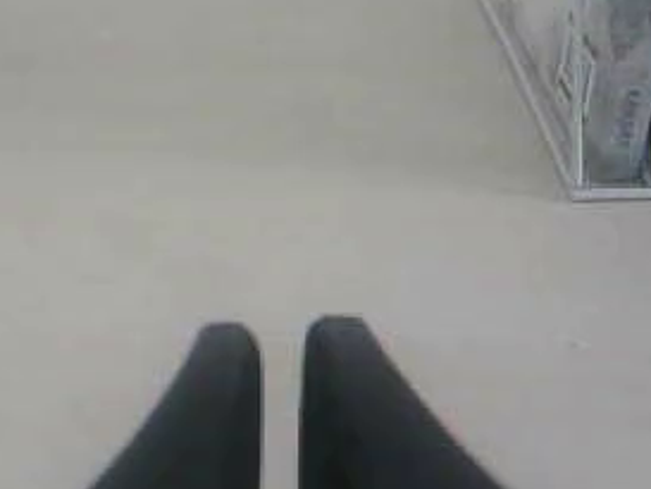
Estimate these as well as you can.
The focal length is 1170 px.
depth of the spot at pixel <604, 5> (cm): 44.8
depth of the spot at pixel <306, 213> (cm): 43.8
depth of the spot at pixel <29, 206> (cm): 43.2
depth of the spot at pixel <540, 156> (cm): 47.9
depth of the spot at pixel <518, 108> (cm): 50.5
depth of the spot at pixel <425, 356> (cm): 38.5
